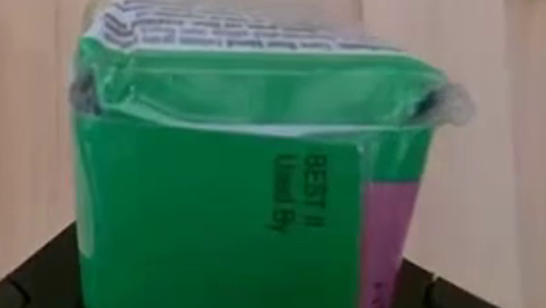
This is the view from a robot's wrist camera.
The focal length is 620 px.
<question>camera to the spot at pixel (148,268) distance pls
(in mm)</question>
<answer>Looks like 61 mm.</answer>
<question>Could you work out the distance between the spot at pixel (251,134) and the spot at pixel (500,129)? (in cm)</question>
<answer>They're about 17.8 cm apart.</answer>
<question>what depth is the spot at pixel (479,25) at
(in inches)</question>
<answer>Looks like 8.7 in.</answer>
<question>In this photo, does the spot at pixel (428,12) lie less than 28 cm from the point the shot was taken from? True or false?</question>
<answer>true</answer>
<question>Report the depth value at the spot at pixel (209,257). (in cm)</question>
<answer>It's 6.1 cm away.</answer>
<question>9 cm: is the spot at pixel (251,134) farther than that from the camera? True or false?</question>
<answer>false</answer>
